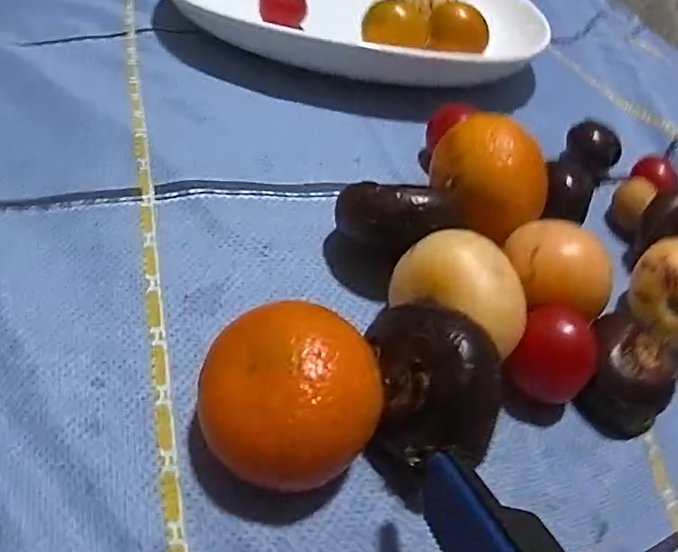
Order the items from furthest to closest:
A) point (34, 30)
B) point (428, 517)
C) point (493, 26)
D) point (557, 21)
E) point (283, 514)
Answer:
point (557, 21), point (493, 26), point (34, 30), point (283, 514), point (428, 517)

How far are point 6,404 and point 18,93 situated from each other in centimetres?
18.7

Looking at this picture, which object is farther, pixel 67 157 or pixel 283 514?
pixel 67 157

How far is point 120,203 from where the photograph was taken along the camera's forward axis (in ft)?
0.650

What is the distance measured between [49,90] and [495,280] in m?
0.234

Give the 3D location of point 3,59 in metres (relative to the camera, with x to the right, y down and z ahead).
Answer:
(-0.191, -0.134, 0.269)

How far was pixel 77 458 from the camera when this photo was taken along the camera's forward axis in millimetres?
131

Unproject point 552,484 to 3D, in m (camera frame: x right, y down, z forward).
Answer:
(0.067, 0.060, 0.151)

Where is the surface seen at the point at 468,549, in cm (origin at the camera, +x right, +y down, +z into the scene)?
(2.6, 4.9, 9.2)

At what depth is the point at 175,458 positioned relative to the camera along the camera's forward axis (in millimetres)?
137

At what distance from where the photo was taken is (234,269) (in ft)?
0.608

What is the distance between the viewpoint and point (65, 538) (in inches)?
4.53

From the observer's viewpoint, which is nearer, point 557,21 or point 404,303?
point 404,303

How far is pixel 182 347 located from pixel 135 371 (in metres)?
0.016

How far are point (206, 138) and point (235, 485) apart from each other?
153mm

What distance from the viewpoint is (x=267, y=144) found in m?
0.236

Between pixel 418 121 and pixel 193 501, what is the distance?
210 mm

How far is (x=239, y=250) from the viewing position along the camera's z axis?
7.52 inches

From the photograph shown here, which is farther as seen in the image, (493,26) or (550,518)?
(493,26)

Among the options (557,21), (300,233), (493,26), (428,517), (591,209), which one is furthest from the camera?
(557,21)

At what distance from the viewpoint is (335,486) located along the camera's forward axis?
14.1 cm

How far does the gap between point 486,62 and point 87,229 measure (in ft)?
0.668

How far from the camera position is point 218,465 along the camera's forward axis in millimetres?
138
